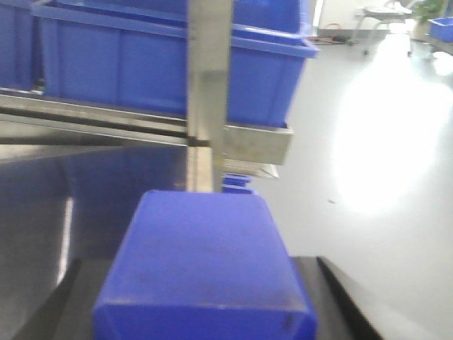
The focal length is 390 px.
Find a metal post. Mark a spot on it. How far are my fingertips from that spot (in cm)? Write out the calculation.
Where the fingertips would meet: pixel (199, 275), depth ≈ 12.0 cm
Metal post: pixel (210, 16), depth ≈ 58.1 cm
Ahead = object depth − fingertip depth = 58.1 − 12.0 = 46.1 cm
Right of the fingertips ≈ 1.7 cm
Down from the fingertips ≈ -26.7 cm
Total distance = √(ahead² + right² + down²) = √(46.1² + 1.7² + (-26.7)²) = 53.3 cm
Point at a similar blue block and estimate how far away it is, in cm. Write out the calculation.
Position in the image: (203, 301)
Edges: (103, 286), (302, 286)
Size in pixels = 302 − 103 = 199 px
Real size ≈ 3.9 cm
Distance from the camera = focal length × real size / size in pixels = 390 × 3.9 / 199 = 7.6 cm
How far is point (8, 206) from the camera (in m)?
0.505
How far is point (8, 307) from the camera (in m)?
0.359
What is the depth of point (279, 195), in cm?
195.4
